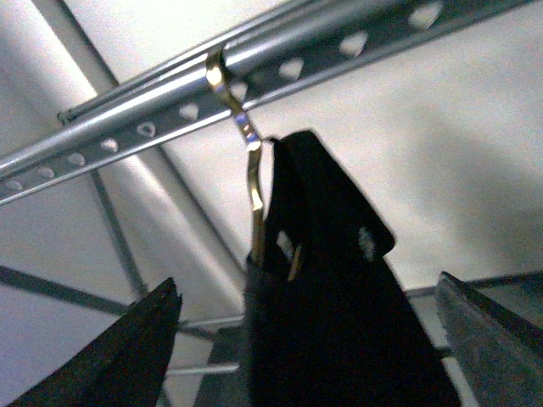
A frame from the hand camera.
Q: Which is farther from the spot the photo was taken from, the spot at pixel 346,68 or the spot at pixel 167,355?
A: For the spot at pixel 346,68 versus the spot at pixel 167,355, the deeper object is the spot at pixel 346,68.
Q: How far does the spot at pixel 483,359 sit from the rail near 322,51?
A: A string stretched from the rail near 322,51 to the spot at pixel 483,359 would measure 24.3 cm.
